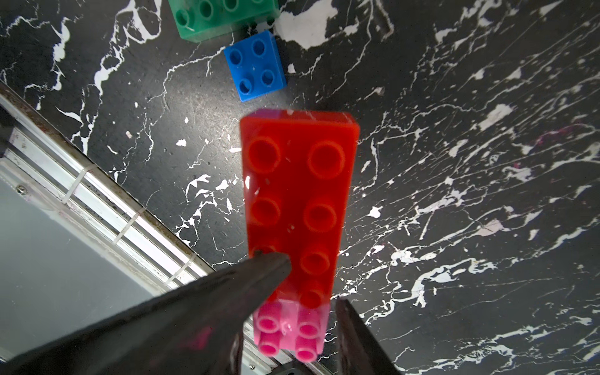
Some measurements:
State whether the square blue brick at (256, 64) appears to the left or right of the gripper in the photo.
left
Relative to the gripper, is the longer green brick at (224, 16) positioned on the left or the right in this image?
left
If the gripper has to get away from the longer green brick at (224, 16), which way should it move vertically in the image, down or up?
down
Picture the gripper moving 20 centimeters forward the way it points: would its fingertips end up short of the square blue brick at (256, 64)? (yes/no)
No
